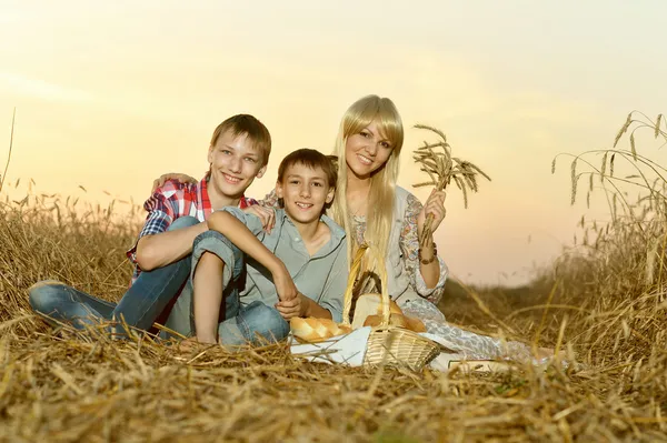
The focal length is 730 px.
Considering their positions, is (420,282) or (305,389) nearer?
(305,389)

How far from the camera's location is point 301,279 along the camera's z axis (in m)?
3.53

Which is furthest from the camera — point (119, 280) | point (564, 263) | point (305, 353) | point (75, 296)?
point (564, 263)

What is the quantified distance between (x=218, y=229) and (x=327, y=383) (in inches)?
40.6

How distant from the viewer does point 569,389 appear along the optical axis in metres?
2.19

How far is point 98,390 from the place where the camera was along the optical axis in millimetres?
2137

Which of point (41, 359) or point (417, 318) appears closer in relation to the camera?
point (41, 359)

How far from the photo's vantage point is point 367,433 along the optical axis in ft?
6.06

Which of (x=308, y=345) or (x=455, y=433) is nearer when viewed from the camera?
(x=455, y=433)

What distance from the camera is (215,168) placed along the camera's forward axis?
3547mm

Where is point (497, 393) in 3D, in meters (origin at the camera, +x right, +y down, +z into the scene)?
(0.51, 0.54, 2.28)

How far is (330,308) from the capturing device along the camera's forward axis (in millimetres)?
3531

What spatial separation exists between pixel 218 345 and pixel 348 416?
1.04 metres

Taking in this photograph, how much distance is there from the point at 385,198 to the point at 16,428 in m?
2.58

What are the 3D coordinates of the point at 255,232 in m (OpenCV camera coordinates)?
(-0.36, 0.05, 3.35)

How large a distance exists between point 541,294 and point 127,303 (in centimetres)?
570

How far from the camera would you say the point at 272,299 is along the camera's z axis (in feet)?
11.6

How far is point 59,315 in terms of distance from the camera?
11.0 ft

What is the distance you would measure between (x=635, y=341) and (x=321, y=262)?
1.52 meters

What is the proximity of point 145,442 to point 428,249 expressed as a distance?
7.99 ft

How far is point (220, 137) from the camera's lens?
358 cm

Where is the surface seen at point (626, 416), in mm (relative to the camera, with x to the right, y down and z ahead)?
(840, 561, 2084)

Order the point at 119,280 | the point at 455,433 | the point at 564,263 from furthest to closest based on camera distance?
the point at 564,263
the point at 119,280
the point at 455,433
